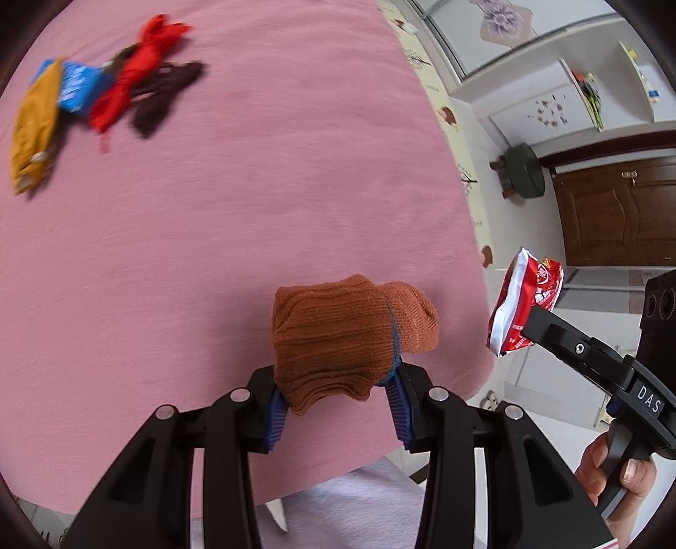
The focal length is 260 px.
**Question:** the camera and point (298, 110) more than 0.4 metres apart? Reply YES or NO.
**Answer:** NO

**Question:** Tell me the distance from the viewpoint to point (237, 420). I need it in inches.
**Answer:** Roughly 2.6 inches from the viewpoint.

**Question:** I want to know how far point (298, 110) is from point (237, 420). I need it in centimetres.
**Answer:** Just about 26.5 centimetres.

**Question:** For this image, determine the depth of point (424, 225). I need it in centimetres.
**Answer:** Estimated at 28.6 centimetres.

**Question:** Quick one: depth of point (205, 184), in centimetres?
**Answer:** The depth is 18.8 centimetres.

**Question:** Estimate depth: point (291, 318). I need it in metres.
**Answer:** Point (291, 318) sits about 0.089 metres away.

